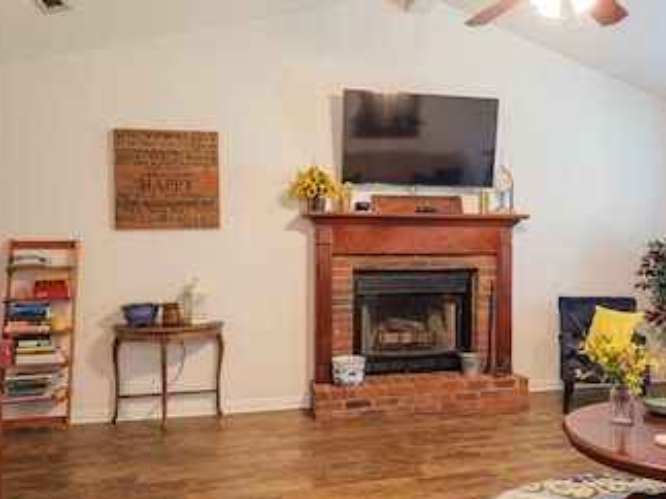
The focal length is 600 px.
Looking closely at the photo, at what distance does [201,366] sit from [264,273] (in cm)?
81

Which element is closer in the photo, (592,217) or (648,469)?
(648,469)

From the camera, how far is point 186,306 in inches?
178

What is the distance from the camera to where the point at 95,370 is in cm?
451

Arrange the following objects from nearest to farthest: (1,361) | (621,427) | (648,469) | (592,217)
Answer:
(648,469) → (621,427) → (1,361) → (592,217)

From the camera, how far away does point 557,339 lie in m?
4.94

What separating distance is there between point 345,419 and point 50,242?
7.76ft

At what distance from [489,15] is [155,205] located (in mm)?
2727

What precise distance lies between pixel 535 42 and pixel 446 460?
3.54 meters

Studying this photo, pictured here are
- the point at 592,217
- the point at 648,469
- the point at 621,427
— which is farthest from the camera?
the point at 592,217

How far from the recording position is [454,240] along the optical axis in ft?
15.5

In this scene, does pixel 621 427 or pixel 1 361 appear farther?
pixel 1 361

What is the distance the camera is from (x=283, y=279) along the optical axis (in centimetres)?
466

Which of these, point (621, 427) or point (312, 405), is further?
point (312, 405)

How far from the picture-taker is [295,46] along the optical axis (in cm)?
469

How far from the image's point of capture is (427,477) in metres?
3.16

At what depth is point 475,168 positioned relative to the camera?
4789 millimetres

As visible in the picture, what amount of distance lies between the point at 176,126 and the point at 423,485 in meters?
3.04

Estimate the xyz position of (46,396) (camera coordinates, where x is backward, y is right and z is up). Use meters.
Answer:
(-4.24, -1.83, -0.96)

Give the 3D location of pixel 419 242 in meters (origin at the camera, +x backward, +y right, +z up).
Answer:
(-4.68, 0.70, 0.06)

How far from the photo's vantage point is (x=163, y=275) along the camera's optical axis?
4564 millimetres

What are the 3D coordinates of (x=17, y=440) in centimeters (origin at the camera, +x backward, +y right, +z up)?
(-411, -194, -119)

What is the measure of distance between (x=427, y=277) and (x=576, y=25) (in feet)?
7.47
